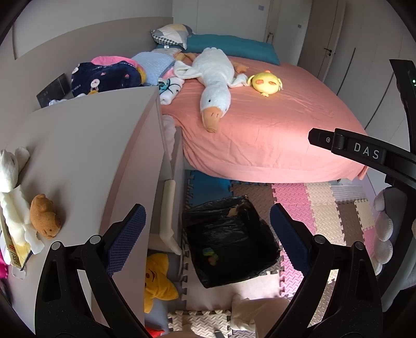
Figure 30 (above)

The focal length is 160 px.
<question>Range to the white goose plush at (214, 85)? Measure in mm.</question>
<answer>Looks like 683 mm.</answer>
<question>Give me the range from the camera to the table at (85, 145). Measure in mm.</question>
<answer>Maybe 172 mm.</answer>
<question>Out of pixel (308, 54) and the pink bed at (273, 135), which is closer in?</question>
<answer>The pink bed at (273, 135), by the look of it.</answer>
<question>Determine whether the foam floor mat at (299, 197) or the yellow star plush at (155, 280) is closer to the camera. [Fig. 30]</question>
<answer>The nearer one is the yellow star plush.</answer>
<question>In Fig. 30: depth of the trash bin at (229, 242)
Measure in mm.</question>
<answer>Somewhere near 757 mm.</answer>
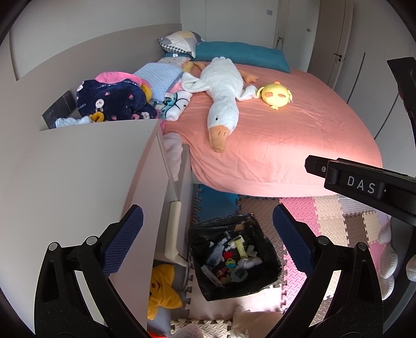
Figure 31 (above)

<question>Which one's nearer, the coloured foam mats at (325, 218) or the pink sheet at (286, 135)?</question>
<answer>Pretty sure it's the pink sheet.</answer>
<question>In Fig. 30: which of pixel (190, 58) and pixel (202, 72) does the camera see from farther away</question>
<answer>The more distant is pixel (190, 58).</answer>
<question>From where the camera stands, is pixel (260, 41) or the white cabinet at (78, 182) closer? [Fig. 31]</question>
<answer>The white cabinet at (78, 182) is closer to the camera.</answer>
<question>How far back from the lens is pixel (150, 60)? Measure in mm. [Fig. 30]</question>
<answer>Around 734 mm.</answer>
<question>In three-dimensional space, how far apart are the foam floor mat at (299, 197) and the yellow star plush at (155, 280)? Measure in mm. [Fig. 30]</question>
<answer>Just about 1001 mm.</answer>
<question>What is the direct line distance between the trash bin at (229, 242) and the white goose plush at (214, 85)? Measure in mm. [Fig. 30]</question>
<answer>About 772 mm, straight-line.</answer>
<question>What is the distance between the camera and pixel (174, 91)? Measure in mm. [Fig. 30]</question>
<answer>The depth is 718 mm.</answer>
